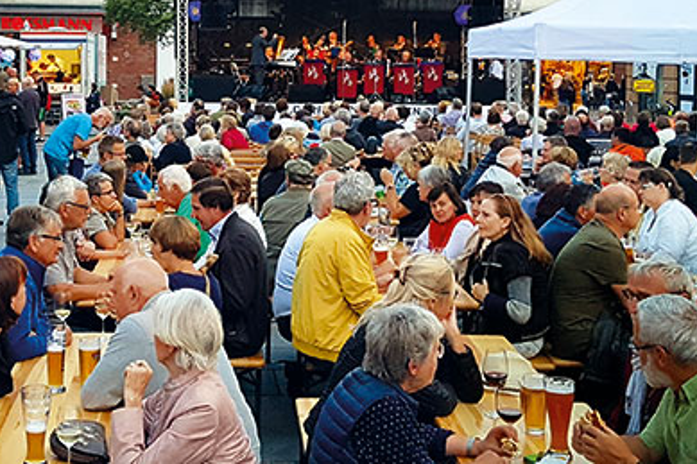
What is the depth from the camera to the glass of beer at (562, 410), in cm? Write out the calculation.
Edges: (561, 377), (556, 452)
Physical size parallel to the image plane ~ 26.9 cm
Size in pixels = sqrt((561 - 556)**2 + (452 - 377)**2) = 75 px
Focal length ~ 1170 px
Depth = focal length * physical size / size in pixels = 1170 * 26.9 / 75 = 419.6 cm
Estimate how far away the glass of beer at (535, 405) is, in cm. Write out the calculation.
Edges: (533, 373), (534, 436)
Physical size parallel to the image plane ~ 22.3 cm
Size in pixels = sqrt((534 - 533)**2 + (436 - 373)**2) = 63 px
Depth = focal length * physical size / size in pixels = 1170 * 22.3 / 63 = 414.1 cm
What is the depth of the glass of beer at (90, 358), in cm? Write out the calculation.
Edges: (82, 334), (82, 383)
Physical size parallel to the image plane ~ 20.7 cm
Size in pixels = 383 - 334 = 49 px
Depth = focal length * physical size / size in pixels = 1170 * 20.7 / 49 = 494.3 cm
